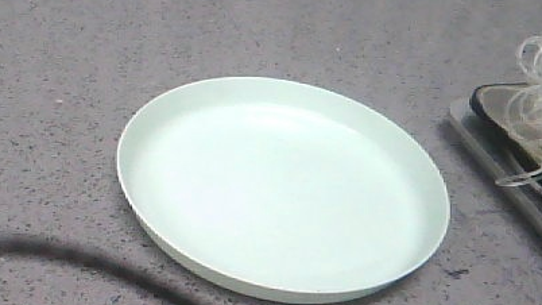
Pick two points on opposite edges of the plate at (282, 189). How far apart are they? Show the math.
True size ~ 17.8 cm
Edge pixels: (117, 149), (444, 231)
Size in the image = sqrt((444 - 117)**2 + (231 - 149)**2) = 337 px
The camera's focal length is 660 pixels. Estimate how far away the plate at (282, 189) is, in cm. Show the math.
Distance = focal length * true size / size in the image = 660 * 17.8 / 337 = 34.9 cm
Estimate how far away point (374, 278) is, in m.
0.331
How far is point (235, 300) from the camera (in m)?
0.318
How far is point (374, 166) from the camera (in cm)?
40.2
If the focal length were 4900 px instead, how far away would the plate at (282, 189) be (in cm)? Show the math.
Distance = focal length * true size / size in the image = 4900 * 17.8 / 337 = 258.8 cm
